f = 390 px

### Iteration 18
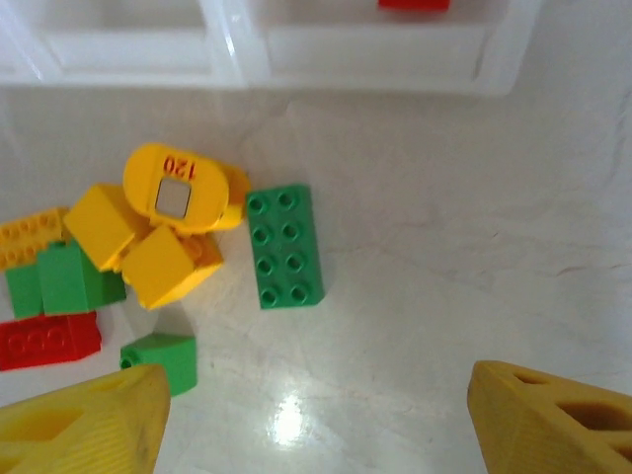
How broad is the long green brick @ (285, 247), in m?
0.033 m

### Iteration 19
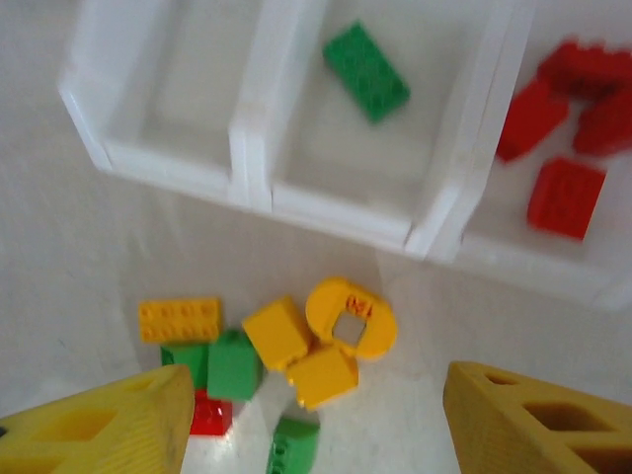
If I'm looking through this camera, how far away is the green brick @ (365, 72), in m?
0.263 m
